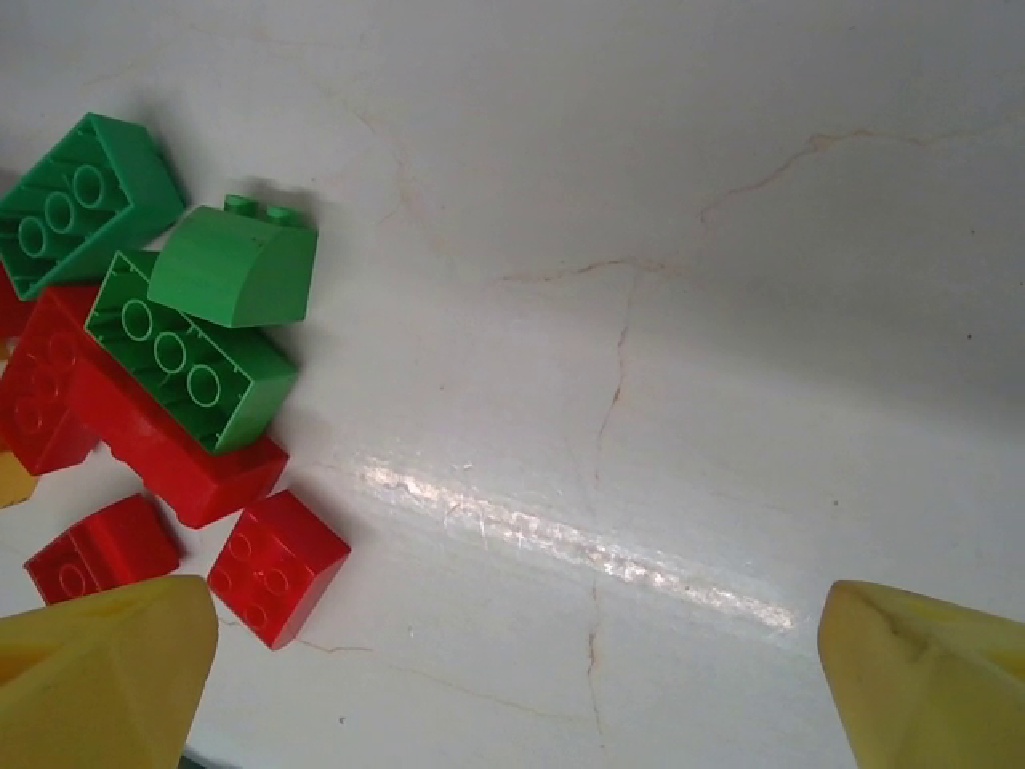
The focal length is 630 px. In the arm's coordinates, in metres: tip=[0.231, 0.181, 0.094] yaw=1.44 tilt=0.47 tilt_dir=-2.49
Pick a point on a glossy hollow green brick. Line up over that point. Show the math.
Glossy hollow green brick: at (101, 193)
Where the gripper would land: (619, 468)
Error right in the picture ≈ -0.155 m
Error up in the picture ≈ 0.076 m
Picture right, in the arm's axes = (cos(yaw), sin(yaw)) = (cos(1.44), sin(1.44)) = (0.130, 0.991)
Picture up, in the arm's axes = (-sin(yaw), cos(yaw)) = (-0.991, 0.130)
Move = error right * picture right + error up * picture up = -0.155 * (0.130, 0.991) + 0.076 * (-0.991, 0.130) = (-0.095, -0.144) m
Goal = tip + move = (0.231, 0.181) + (-0.095, -0.144) = (0.136, 0.037) m
Length of the move = sqrt((-0.095)^2 + (-0.144)^2) = 0.173 m
Lined up before the move (within 0.02 m)? 0.173 >= 0.02, so no
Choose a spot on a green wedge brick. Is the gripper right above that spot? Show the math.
Green wedge brick: at (233, 268)
Where the gripper would land: (619, 468)
Error right in the picture ≈ -0.102 m
Error up in the picture ≈ 0.053 m
Picture right, in the arm's axes = (cos(yaw), sin(yaw)) = (cos(1.44), sin(1.44)) = (0.130, 0.991)
Picture up, in the arm's axes = (-sin(yaw), cos(yaw)) = (-0.991, 0.130)
Move = error right * picture right + error up * picture up = -0.102 * (0.130, 0.991) + 0.053 * (-0.991, 0.130) = (-0.066, -0.094) m
Goal = tip + move = (0.231, 0.181) + (-0.066, -0.094) = (0.165, 0.087) m
Length of the move = sqrt((-0.066)^2 + (-0.094)^2) = 0.115 m
Lined up (within 0.02 m)? 0.115 >= 0.02, so no
